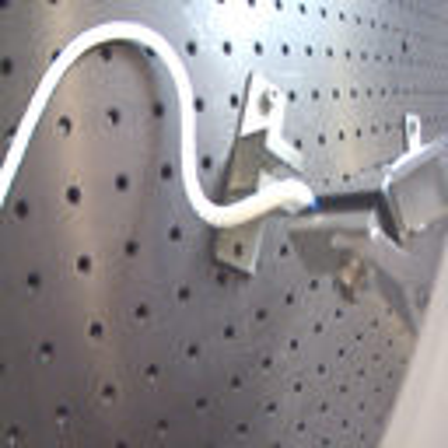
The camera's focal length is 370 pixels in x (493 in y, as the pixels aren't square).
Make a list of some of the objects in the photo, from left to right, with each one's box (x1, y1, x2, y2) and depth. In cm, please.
- perforated metal pegboard: [0, 0, 448, 448]; 17.2 cm
- metal bracket: [214, 74, 304, 273]; 19.7 cm

